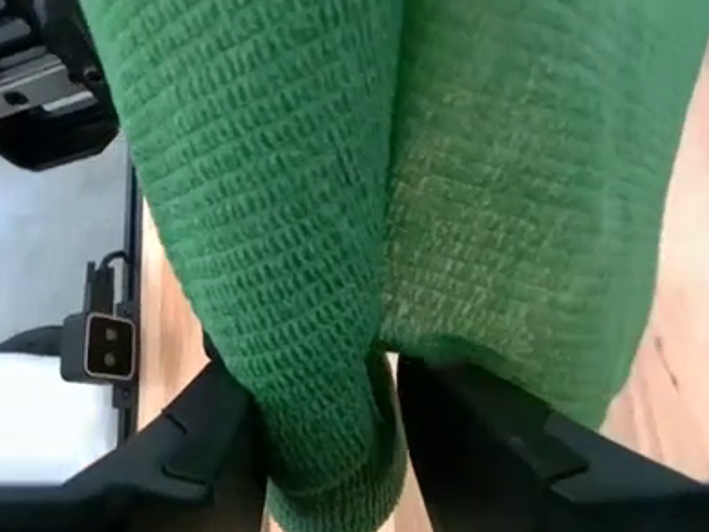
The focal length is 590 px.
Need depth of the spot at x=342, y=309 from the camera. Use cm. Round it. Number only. 8
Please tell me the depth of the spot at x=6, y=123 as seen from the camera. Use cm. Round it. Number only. 15
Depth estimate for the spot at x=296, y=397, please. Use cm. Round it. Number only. 8
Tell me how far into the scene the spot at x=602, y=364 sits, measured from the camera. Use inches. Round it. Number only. 4
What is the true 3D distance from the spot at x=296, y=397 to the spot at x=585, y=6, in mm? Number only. 64
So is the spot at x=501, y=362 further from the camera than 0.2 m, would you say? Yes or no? No.
